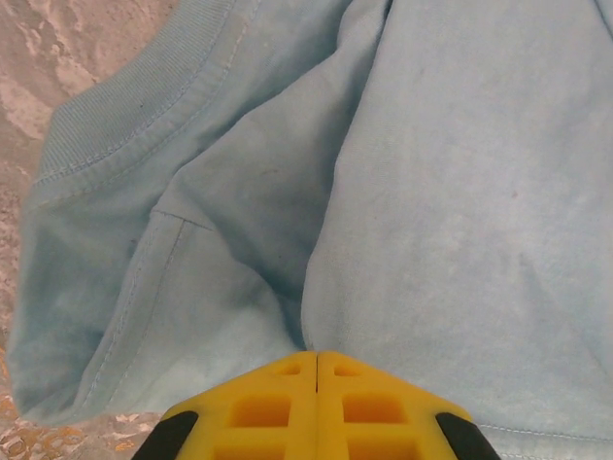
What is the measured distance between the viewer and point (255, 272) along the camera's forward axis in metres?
0.135

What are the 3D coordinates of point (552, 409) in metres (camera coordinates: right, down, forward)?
(0.093, 0.068, 0.142)

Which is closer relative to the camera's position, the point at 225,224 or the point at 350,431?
the point at 350,431

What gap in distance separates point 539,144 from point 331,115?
3.39 inches

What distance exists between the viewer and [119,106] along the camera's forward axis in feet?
0.414

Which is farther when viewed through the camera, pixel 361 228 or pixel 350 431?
pixel 361 228

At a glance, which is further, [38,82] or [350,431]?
[38,82]

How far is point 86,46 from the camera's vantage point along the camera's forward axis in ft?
0.405

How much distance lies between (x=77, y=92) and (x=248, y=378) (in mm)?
109

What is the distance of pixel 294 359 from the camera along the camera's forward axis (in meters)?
0.084

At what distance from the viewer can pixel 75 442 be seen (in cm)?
13.7

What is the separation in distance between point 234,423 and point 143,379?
66 mm

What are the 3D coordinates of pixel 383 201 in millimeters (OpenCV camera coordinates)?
(25, -9, 126)

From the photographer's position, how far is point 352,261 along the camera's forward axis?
0.123 meters

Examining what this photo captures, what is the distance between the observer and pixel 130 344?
0.378ft

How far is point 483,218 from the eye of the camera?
141 mm

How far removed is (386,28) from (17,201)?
0.134 m
